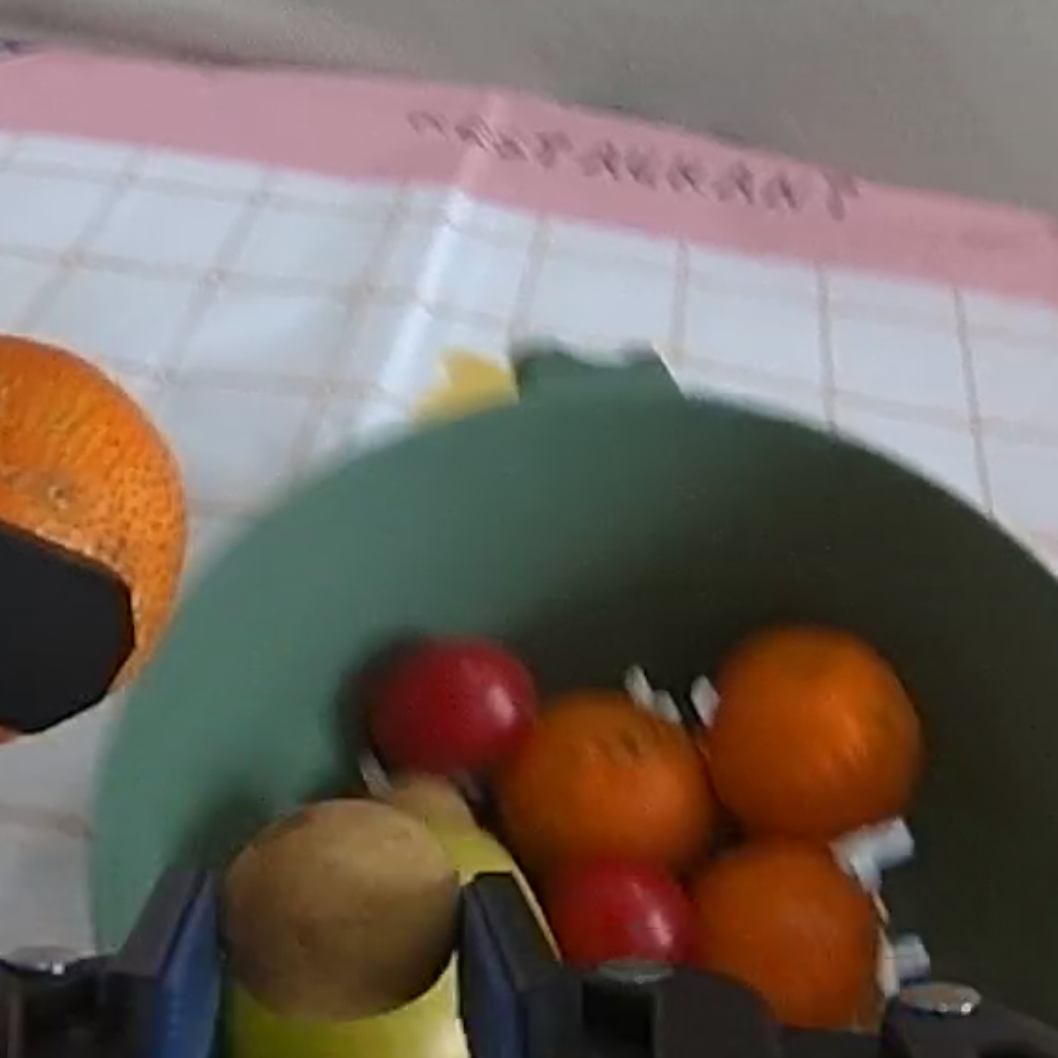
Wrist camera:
With the gripper camera view in mind, would the red tomato at <451, 703> be narrower than 0.06 m? Answer yes or no.
Yes
How does the red tomato at <451, 703> compare with the small brown kiwi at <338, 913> in distance from the camera? Answer closer or farther.
Farther
To sit in the horizontal centre of the image, should the small brown kiwi move right or left?
Right
